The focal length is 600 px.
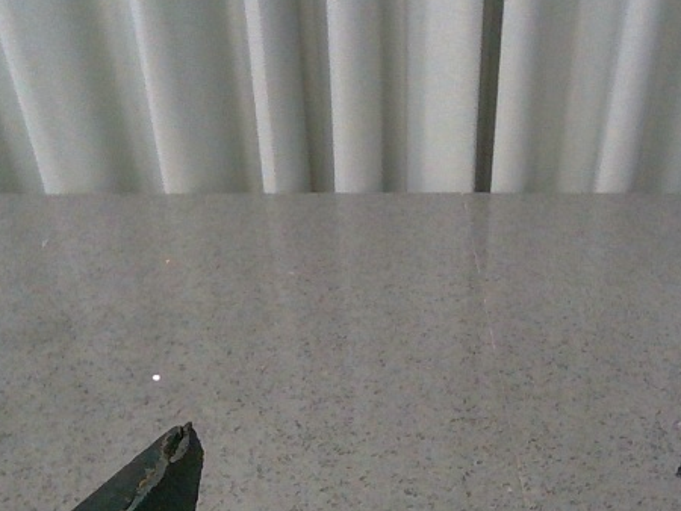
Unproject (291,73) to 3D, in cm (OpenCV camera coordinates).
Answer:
(-5.1, -19.2, 66.0)

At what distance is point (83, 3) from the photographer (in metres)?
0.664

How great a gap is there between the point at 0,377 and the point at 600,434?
1.196 ft

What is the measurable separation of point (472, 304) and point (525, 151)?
0.925 feet

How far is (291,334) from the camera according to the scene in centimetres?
41.6

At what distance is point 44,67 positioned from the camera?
667 mm

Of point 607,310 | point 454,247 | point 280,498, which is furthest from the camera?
point 454,247

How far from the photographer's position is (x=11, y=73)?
2.186ft

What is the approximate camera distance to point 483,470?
0.962 ft

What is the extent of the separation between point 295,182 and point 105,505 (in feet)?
2.104

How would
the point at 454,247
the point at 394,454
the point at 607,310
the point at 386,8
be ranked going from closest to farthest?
the point at 394,454 → the point at 607,310 → the point at 454,247 → the point at 386,8

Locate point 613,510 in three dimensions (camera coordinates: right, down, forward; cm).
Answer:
(12.8, 12.0, 26.6)

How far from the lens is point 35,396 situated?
36.8 cm

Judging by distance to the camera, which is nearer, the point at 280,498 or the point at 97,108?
the point at 280,498

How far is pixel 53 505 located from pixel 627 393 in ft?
1.034

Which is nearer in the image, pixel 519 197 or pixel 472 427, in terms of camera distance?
pixel 472 427

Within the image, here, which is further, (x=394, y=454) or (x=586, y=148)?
(x=586, y=148)

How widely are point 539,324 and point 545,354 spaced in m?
0.039

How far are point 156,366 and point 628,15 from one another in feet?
1.787

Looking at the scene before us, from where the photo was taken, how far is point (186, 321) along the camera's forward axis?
1.442 feet

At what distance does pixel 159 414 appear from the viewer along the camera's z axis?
0.346m

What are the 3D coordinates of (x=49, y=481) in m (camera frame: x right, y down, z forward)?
(-0.147, 0.114, 0.303)

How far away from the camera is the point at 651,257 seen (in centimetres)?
50.4
